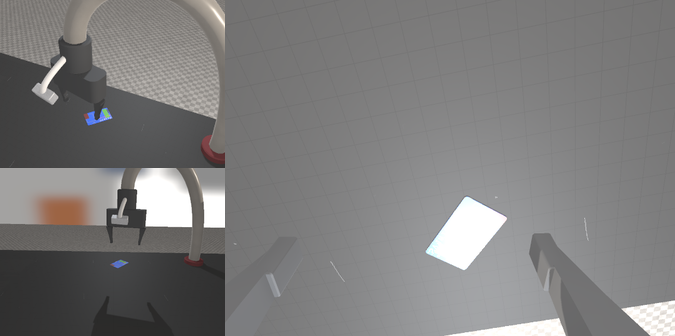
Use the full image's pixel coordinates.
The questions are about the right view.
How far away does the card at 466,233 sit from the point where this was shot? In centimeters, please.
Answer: 29.9 cm, roughly.
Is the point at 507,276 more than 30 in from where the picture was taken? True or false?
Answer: false
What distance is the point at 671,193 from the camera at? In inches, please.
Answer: It's about 11.3 in away.
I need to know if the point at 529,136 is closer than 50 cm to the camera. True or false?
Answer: true
